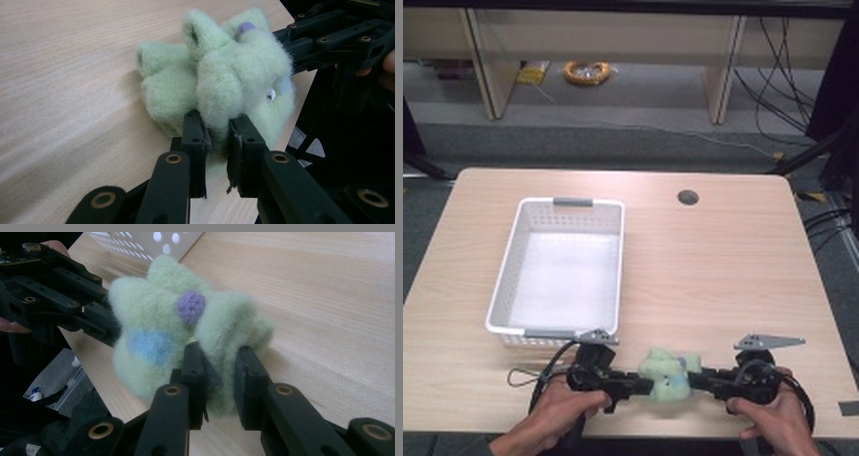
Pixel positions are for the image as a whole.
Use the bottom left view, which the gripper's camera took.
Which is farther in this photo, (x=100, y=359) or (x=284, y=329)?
(x=100, y=359)

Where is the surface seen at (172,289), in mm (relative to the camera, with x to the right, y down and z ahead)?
(-14, -32, 119)

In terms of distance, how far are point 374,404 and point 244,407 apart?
0.221 ft

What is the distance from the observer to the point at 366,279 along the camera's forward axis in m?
0.119

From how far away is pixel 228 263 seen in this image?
0.183m

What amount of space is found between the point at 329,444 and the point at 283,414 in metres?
0.012

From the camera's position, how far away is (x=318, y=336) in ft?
0.385

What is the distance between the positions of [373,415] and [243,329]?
0.231 ft

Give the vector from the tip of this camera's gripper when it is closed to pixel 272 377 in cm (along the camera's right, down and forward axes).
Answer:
(3.6, 1.3, 0.8)

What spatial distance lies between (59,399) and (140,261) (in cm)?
148.5

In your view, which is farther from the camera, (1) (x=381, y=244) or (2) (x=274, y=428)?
(1) (x=381, y=244)

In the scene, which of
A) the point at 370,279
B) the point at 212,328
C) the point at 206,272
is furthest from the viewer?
the point at 206,272

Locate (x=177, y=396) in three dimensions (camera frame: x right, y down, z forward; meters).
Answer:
(-0.006, 0.017, 0.064)

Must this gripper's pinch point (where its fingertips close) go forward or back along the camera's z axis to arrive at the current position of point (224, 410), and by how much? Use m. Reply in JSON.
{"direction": "back", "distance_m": 0.021}

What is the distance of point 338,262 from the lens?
0.132 metres

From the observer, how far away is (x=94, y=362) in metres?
0.212

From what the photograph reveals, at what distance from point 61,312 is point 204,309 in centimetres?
10.2

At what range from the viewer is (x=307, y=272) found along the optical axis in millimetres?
140

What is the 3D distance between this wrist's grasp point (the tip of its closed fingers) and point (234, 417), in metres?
0.040

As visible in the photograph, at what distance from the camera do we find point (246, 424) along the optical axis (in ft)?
0.245

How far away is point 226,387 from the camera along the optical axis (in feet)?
0.297

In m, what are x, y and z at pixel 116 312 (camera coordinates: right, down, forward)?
(-0.046, -0.018, 0.115)

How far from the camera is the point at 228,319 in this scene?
0.287ft

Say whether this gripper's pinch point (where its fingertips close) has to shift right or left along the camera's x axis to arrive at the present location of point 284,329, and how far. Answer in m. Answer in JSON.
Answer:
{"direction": "right", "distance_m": 0.047}

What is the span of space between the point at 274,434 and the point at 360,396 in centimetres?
6.2

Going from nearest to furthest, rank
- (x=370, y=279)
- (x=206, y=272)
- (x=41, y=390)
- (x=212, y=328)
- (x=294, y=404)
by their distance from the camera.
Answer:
(x=294, y=404) < (x=212, y=328) < (x=370, y=279) < (x=206, y=272) < (x=41, y=390)

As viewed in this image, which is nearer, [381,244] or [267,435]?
[267,435]
